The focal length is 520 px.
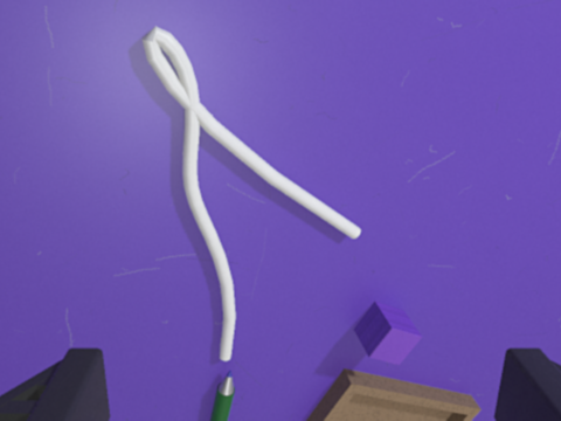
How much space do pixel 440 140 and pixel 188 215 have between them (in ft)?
0.43

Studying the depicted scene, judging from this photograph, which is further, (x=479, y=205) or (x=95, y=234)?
(x=479, y=205)

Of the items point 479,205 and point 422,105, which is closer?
point 422,105

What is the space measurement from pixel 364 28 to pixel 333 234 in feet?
0.35

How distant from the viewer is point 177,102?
222mm

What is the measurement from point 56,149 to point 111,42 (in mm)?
52

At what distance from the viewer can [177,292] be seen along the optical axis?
10.80 inches

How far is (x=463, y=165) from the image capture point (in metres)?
0.28

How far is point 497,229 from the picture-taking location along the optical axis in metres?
0.31

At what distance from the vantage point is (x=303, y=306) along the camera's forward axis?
0.30 m

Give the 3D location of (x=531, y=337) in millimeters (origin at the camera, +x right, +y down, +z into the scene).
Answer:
(175, 89, 376)

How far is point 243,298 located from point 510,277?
172 mm

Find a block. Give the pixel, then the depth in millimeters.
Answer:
(387, 333), 299 millimeters

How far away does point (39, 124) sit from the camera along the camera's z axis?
0.21 m

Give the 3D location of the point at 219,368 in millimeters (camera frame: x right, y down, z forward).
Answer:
(-37, 95, 312)

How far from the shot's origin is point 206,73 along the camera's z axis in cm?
21.9

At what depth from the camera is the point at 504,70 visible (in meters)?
0.26
